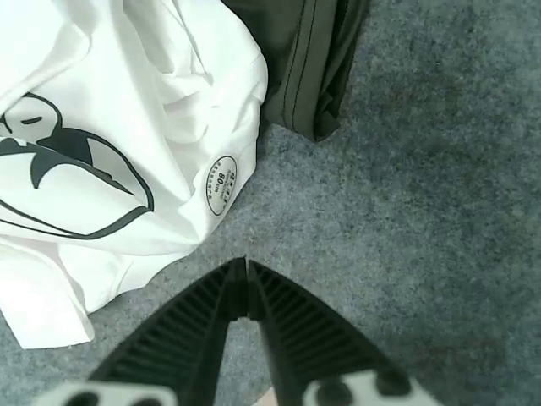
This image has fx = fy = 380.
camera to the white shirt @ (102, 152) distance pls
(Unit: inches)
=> About 8.4 in.
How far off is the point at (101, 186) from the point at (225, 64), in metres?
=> 0.093 m or so.
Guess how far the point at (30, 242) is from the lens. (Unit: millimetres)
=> Maybe 207 mm.
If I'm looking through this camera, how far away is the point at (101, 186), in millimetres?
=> Estimated at 185 mm.
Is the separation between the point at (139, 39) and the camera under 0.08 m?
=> no
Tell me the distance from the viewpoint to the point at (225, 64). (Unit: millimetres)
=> Approximately 211 mm.
